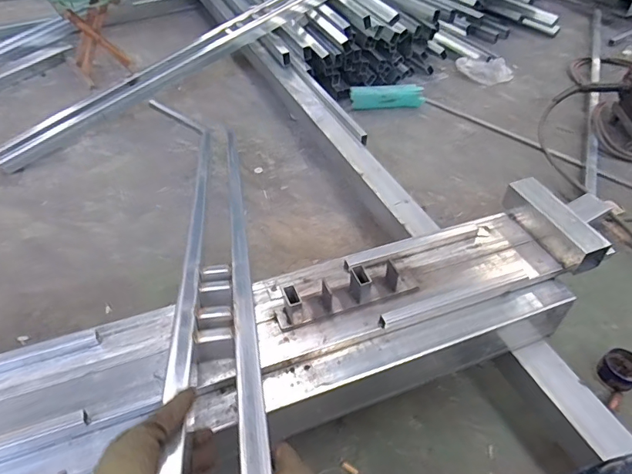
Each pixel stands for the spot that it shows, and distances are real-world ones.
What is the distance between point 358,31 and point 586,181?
35.63 inches

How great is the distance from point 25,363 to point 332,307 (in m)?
0.458

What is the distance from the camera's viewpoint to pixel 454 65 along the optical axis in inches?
73.38

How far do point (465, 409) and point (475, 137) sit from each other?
0.963 metres

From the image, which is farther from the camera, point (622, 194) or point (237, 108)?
point (237, 108)

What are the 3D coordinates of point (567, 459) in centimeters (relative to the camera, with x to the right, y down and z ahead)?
(43.9, 38.9, 79.0)

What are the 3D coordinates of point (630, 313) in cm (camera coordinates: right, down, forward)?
(74.6, 18.1, 107.8)

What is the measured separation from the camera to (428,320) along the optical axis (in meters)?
0.752

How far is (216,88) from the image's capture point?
1.732 meters

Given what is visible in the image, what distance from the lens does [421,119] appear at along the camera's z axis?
1643 millimetres

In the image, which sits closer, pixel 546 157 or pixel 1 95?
pixel 546 157

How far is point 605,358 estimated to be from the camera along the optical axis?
97.1cm

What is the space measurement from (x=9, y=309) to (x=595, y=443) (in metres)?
1.253

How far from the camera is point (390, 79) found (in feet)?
5.806

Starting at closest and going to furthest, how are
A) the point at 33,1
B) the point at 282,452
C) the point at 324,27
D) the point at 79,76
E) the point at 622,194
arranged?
the point at 282,452
the point at 622,194
the point at 324,27
the point at 79,76
the point at 33,1

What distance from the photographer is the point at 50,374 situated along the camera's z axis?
655 mm

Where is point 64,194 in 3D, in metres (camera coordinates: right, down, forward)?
(-0.747, -0.126, 1.352)

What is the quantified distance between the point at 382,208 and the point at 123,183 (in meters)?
0.808

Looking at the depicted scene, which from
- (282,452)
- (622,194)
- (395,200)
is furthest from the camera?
(622,194)

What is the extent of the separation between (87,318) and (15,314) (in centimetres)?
17.7

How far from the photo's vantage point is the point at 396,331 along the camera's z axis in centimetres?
72.8

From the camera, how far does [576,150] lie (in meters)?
1.482
